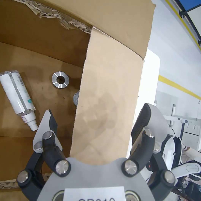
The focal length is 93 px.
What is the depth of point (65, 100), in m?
0.278
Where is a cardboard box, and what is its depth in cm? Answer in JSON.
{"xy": [28, 24], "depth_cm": 15.3}
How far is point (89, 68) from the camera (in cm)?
14.3
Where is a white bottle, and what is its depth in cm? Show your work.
Pixel: (18, 93)
Opposite edges: (6, 71), (34, 130)
Apparent size = √((34 - 6)² + (130 - 71)²) = 65 px
Real size ≈ 14.7 cm
Distance = focal length · real size / apparent size = 93 · 14.7 / 65 = 21.0 cm
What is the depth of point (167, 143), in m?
1.261
